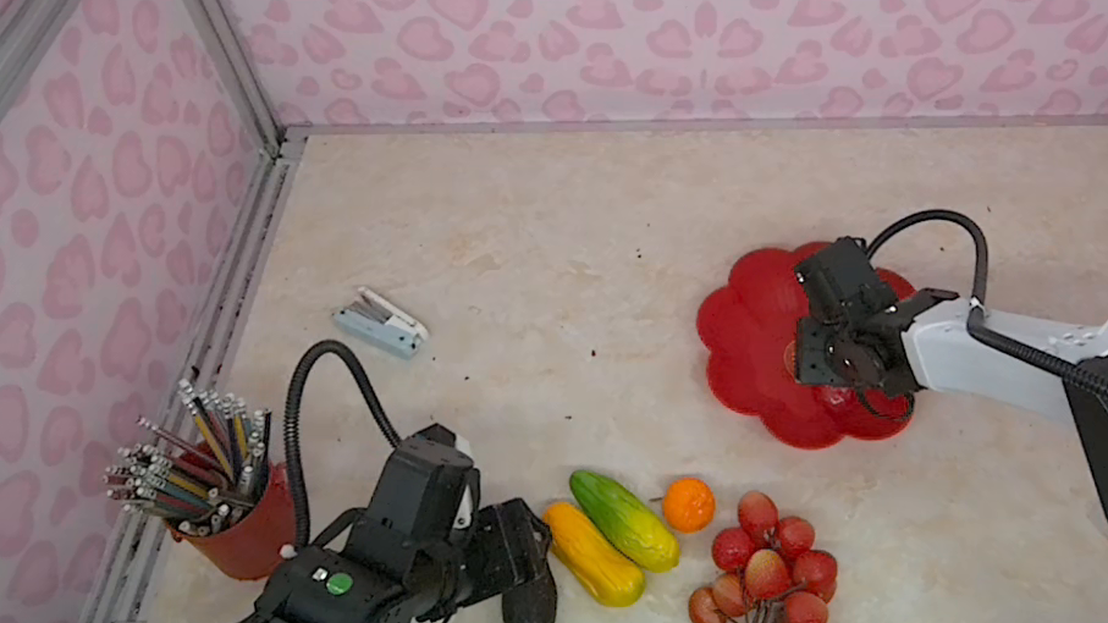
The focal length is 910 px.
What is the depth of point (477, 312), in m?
1.053
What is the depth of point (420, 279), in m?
1.087
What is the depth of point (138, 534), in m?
0.937
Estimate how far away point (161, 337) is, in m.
1.033
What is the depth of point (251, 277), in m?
1.111
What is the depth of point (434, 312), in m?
1.049
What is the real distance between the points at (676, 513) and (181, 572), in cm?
47.1
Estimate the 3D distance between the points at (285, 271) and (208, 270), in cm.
12.0
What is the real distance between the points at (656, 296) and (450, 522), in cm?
43.8
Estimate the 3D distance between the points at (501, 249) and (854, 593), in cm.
54.7
